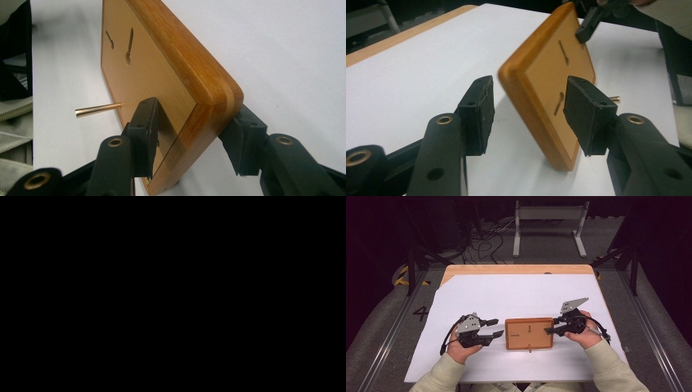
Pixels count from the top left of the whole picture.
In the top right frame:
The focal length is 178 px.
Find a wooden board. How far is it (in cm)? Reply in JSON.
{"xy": [550, 94], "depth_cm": 15.3}
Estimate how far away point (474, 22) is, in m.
0.466
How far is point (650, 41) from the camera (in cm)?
40.1
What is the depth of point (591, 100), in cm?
8.0
